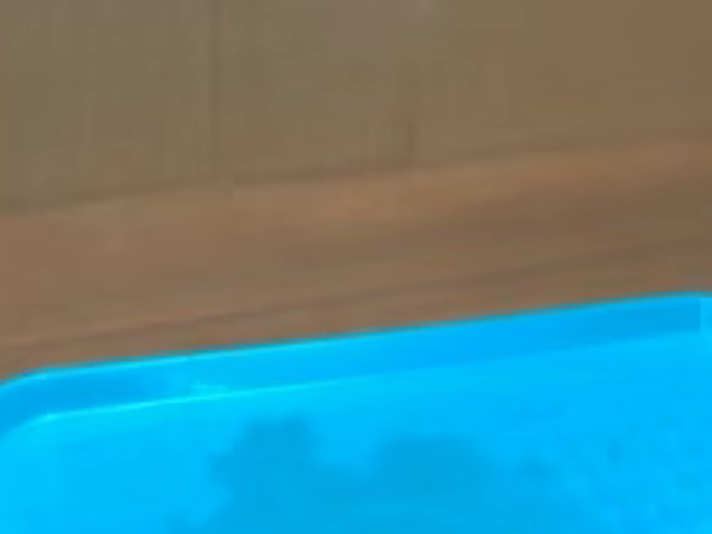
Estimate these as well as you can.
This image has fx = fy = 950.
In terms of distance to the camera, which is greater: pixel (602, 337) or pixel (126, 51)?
pixel (126, 51)
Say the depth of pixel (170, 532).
36.2 cm
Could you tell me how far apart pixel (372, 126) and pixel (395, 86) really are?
3.3 cm
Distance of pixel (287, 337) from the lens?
48.8 cm
